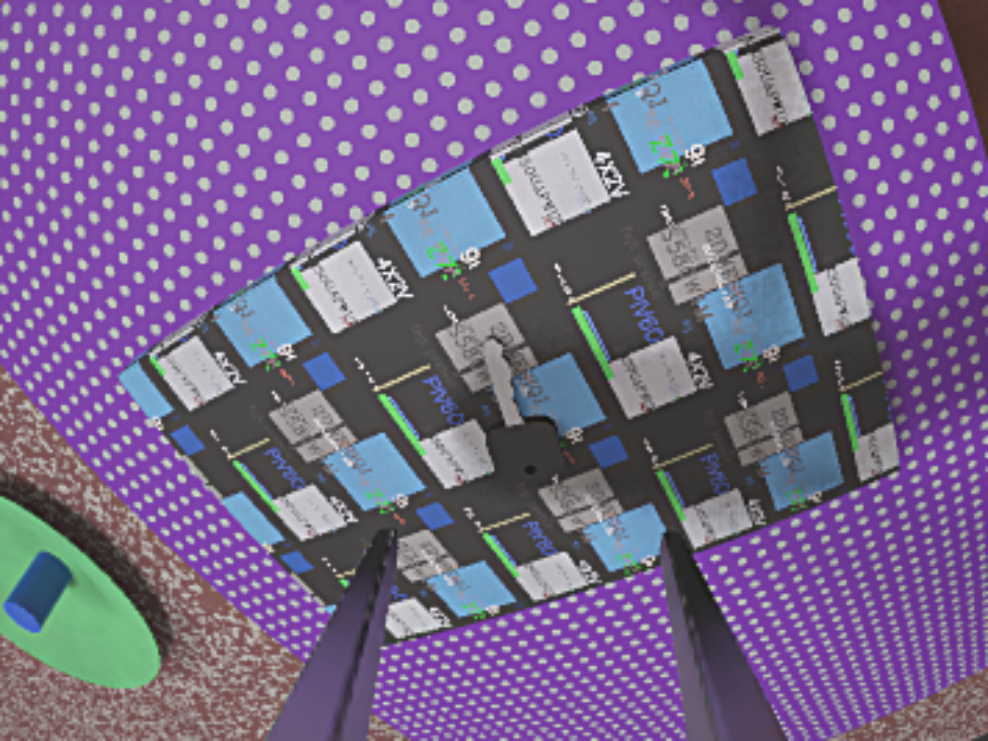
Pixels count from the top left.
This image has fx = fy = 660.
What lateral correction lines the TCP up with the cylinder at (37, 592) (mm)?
251 mm to the left

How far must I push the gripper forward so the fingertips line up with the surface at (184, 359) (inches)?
2.2 in

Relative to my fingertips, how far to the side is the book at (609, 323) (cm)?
2.3 cm to the right

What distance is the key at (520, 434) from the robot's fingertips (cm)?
5.2 cm

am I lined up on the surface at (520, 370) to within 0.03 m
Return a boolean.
True

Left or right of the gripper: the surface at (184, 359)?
Left

